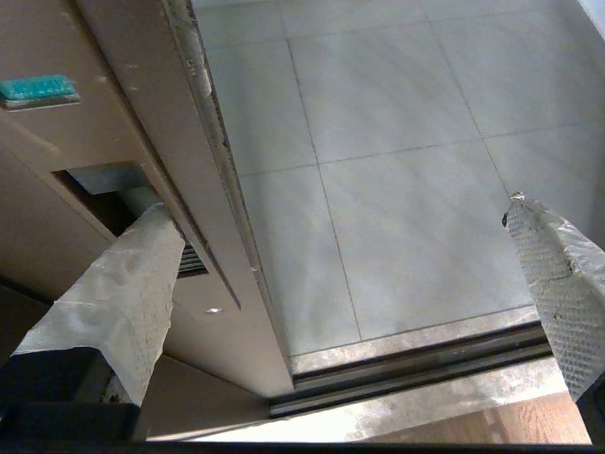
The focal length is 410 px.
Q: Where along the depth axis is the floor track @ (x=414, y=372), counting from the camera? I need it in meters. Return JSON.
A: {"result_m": 1.121}
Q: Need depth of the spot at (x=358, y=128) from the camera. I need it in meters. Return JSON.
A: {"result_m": 1.374}
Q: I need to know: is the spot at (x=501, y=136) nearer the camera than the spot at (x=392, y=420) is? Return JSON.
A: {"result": false}
